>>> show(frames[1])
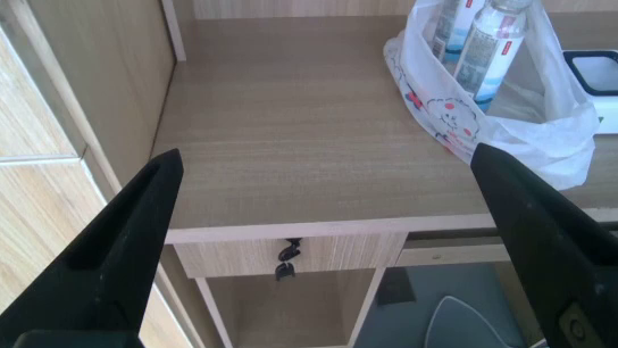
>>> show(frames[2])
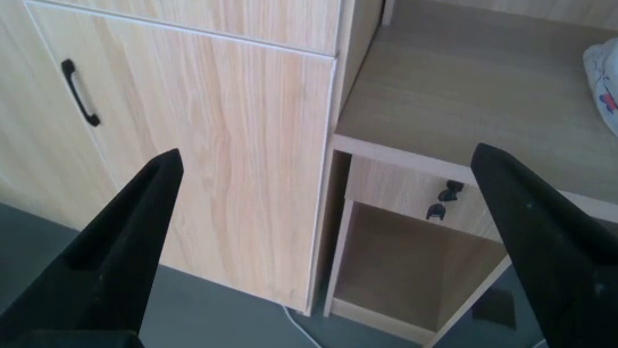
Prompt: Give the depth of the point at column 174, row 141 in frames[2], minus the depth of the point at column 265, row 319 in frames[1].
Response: -24.5 centimeters.

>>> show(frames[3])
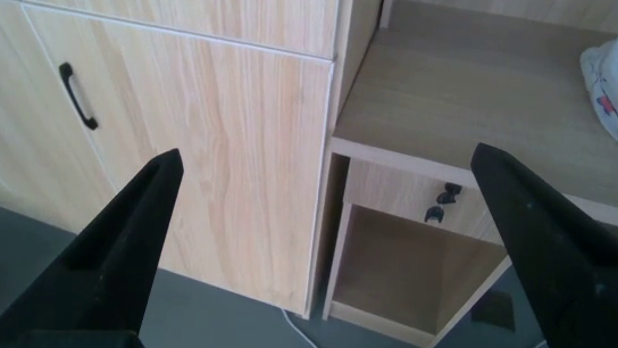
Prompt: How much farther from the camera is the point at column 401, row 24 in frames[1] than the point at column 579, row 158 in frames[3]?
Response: 18.0 centimeters.

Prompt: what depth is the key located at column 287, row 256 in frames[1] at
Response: About 43.0 centimeters.

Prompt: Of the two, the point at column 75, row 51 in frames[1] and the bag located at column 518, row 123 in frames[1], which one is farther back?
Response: The bag located at column 518, row 123 in frames[1].

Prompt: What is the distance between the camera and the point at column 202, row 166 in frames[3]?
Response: About 63.4 centimeters.

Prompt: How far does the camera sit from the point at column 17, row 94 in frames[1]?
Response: About 25.5 centimeters.

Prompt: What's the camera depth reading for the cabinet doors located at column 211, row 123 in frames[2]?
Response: About 55.5 centimeters.

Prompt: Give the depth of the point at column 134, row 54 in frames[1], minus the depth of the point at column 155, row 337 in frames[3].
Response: -56.3 centimeters.

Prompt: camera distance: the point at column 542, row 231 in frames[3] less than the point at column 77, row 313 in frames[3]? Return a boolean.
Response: False

